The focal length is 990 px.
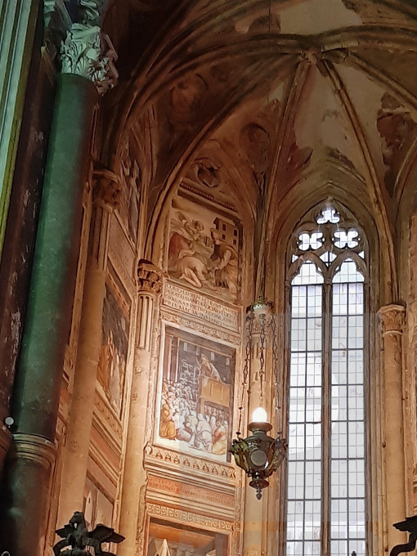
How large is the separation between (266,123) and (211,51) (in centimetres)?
258

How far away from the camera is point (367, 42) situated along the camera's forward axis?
1829cm

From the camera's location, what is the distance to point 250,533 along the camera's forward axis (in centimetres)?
1731

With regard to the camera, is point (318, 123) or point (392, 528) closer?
point (392, 528)

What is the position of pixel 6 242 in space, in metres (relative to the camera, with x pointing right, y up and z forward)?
(-2.08, 0.35, 10.49)

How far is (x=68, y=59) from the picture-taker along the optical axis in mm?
12347

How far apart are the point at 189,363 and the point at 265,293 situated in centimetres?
248

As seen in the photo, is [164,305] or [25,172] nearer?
[25,172]

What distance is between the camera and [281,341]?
64.0 ft

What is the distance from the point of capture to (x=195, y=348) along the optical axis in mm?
18515

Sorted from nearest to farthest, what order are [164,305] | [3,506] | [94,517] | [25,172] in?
1. [3,506]
2. [25,172]
3. [94,517]
4. [164,305]

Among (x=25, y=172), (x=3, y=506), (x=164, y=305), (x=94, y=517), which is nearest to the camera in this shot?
(x=3, y=506)

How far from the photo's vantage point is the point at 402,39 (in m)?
17.8

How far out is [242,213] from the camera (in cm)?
2048

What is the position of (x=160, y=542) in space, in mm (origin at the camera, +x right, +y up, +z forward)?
(-818, -4444, 16318)

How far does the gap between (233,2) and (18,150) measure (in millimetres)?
7457

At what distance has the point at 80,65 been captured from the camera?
12.3 m

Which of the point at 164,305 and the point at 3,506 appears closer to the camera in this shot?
the point at 3,506

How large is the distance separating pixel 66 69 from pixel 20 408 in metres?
4.39

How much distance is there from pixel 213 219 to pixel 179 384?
3783 mm

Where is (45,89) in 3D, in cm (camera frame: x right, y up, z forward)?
(-190, 219, 1217)

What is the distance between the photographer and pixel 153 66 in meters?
17.0

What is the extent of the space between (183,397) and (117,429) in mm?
1902
